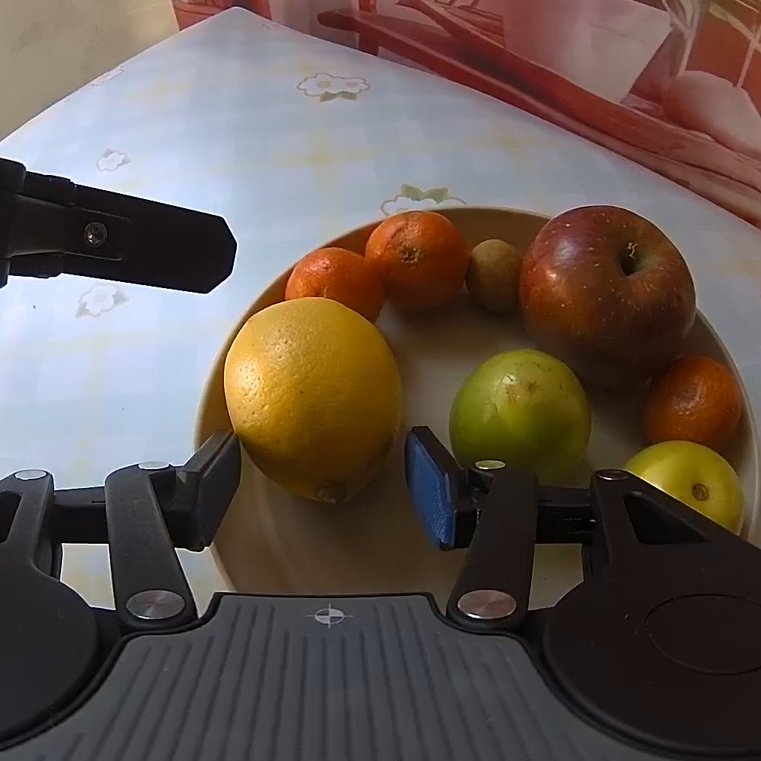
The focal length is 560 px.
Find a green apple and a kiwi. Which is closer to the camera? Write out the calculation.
Green apple: at (685, 470), depth ≈ 13.2 cm
Kiwi: at (492, 275), depth ≈ 20.7 cm
Compare the depths: 13.2 < 20.7
Answer: green apple
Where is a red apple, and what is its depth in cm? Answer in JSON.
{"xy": [606, 286], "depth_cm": 16.1}
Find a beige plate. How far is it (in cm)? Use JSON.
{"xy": [279, 541], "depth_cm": 17.1}
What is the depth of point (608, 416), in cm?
18.5
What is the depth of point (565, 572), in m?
0.143
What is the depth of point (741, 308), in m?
0.217
